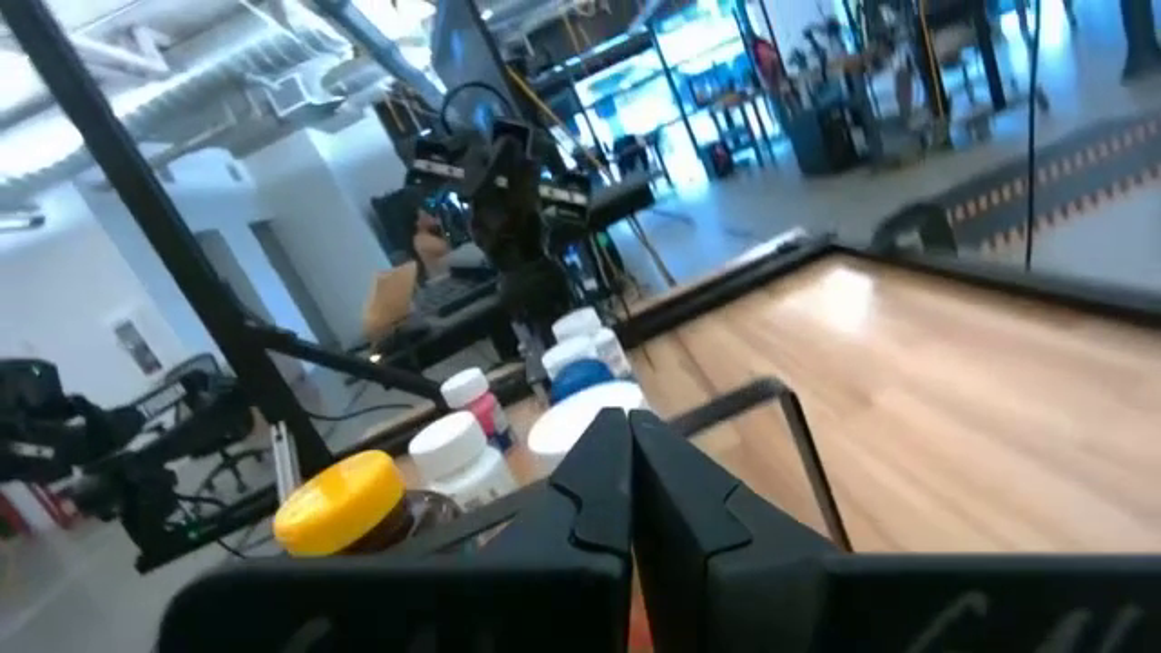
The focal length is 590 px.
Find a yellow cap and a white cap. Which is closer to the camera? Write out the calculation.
Yellow cap: pixel (340, 505), depth ≈ 20.2 cm
White cap: pixel (448, 443), depth ≈ 33.1 cm
Comparison: 20.2 < 33.1
Closer to the camera: yellow cap
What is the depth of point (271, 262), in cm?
477.6
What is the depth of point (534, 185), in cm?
56.6
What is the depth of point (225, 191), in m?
4.612
